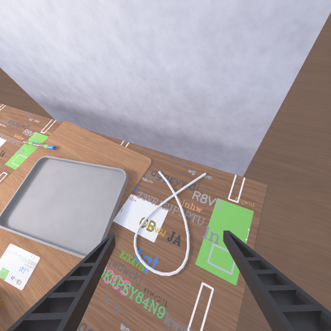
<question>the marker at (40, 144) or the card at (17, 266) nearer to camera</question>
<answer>the card</answer>
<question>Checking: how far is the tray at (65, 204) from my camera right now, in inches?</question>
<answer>14.2 inches</answer>
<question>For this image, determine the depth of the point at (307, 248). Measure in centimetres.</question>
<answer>90.3 centimetres</answer>
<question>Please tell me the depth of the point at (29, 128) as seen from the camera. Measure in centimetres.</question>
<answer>52.2 centimetres</answer>
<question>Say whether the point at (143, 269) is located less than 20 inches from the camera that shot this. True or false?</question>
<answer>true</answer>
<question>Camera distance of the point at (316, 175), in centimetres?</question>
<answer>107.5 centimetres</answer>
